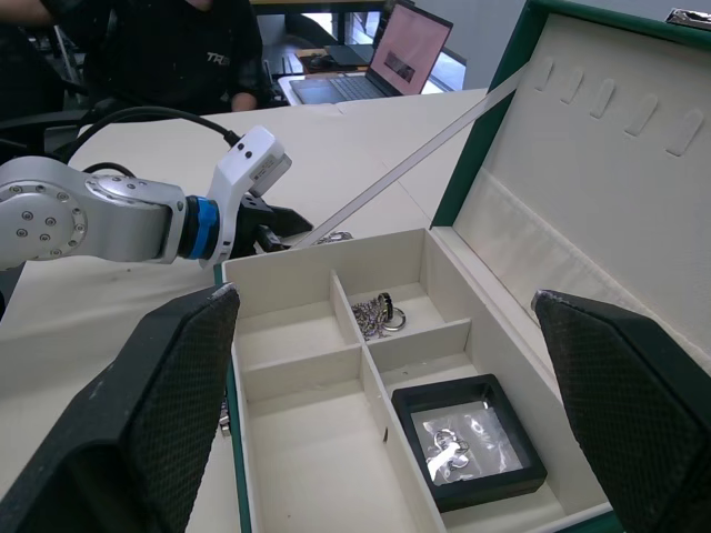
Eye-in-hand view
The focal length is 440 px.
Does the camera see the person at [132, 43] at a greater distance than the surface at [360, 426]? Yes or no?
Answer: Yes.
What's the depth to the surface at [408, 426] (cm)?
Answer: 24.7 cm.
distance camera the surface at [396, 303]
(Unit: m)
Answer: 0.347 m.
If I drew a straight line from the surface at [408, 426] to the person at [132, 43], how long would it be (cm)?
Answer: 109.9 cm.
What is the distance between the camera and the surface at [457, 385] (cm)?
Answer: 26.6 cm.
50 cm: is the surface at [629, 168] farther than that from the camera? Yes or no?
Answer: No.
